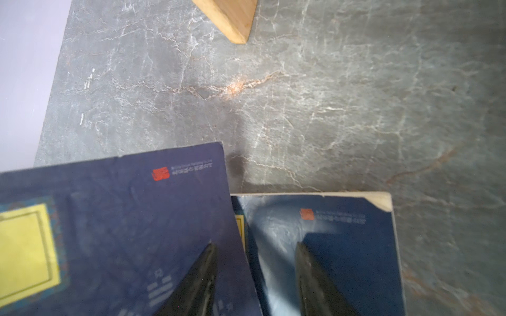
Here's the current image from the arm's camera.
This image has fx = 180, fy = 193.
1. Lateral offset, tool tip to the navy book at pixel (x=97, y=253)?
Left by 58 millimetres
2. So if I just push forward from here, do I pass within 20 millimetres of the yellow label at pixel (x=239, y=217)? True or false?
True
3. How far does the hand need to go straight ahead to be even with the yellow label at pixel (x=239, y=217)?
~25 millimetres
